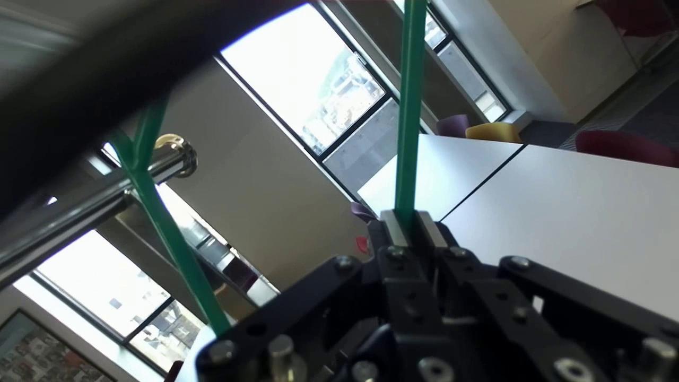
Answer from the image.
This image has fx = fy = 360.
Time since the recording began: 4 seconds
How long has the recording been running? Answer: It has been running for 4 seconds.
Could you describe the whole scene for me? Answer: A black gripper is holding a thin green piece, with more green strips crossing near a shiny metal rail on the left. Behind it are white tables with purple, yellow and red chairs, and large windows looking out on buildings. The whole view is tilted.
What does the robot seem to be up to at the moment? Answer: Handling a thin green object near a metal rail
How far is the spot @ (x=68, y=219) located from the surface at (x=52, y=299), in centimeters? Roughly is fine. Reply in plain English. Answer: Approximately 466 centimeters.
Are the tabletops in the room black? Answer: No, the tabletops are white.
